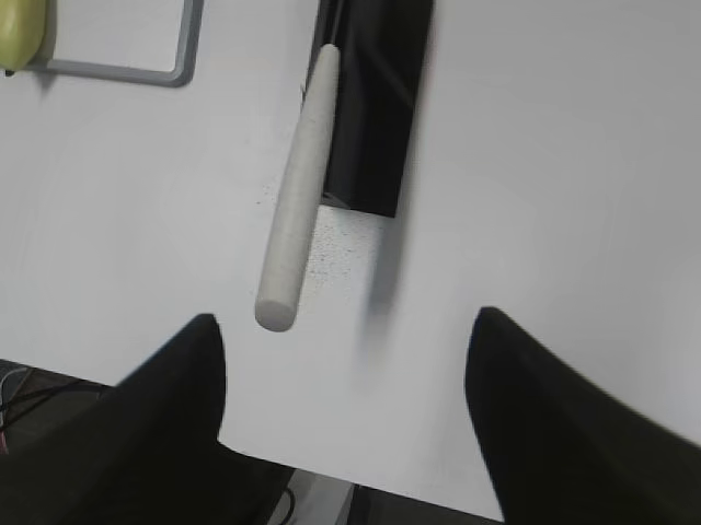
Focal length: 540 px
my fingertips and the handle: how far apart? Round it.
13 centimeters

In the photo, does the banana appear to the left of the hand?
yes

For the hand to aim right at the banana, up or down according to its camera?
up

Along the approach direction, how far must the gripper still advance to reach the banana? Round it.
31 centimeters

